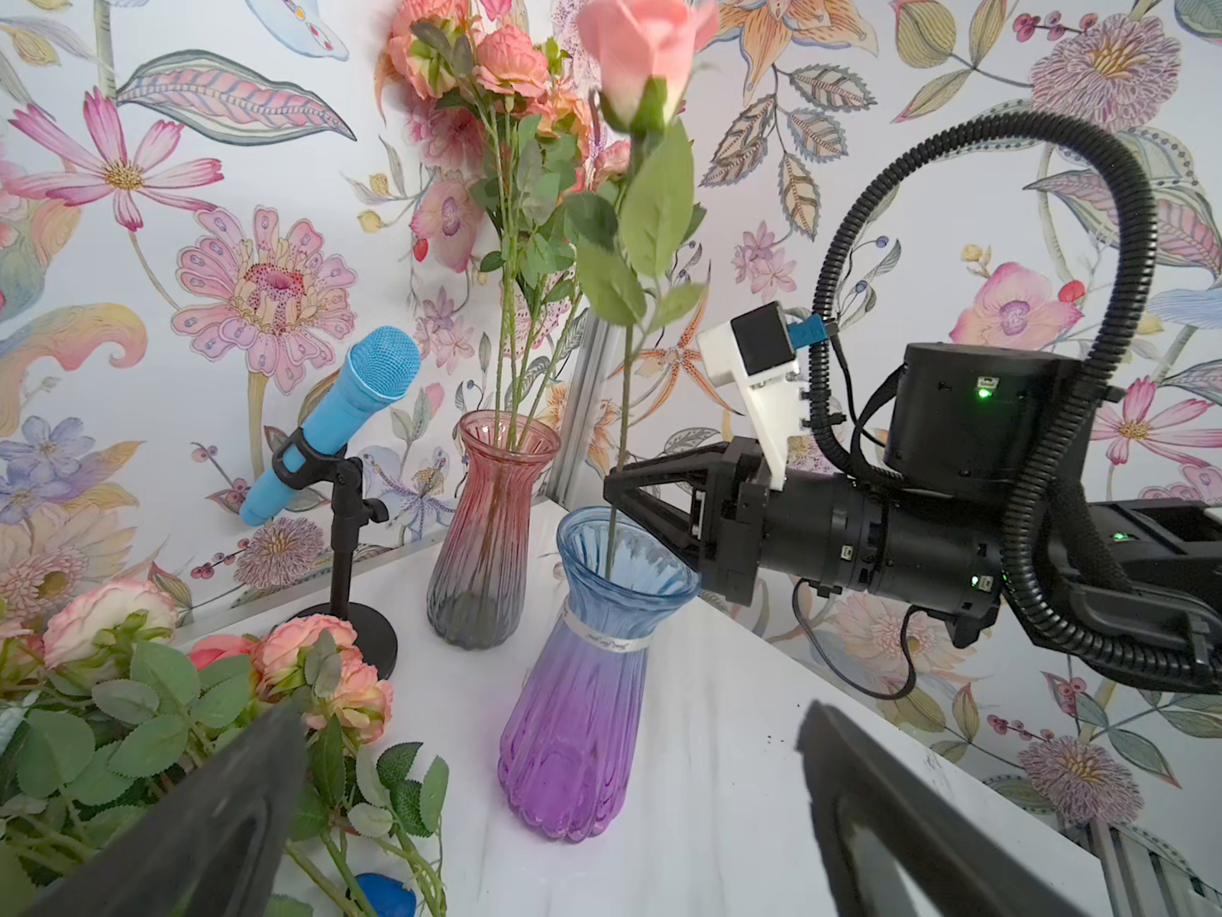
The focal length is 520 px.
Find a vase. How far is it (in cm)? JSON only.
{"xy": [476, 587], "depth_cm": 50.9}
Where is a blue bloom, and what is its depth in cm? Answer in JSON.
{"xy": [43, 460], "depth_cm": 36.8}
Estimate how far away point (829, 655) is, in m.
0.680
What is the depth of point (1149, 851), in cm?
51.1
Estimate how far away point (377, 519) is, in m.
0.446
